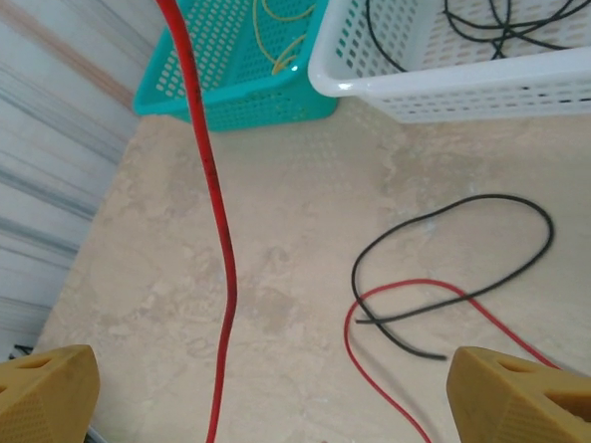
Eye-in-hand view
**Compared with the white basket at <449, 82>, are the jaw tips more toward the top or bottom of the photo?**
bottom

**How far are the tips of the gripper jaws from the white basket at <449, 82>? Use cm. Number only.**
21.7

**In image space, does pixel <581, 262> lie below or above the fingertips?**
above

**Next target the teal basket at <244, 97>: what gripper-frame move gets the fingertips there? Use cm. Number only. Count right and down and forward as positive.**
[-2.8, -1.4, +30.9]

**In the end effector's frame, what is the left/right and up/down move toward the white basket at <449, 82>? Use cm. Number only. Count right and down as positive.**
[+10.7, -4.3]

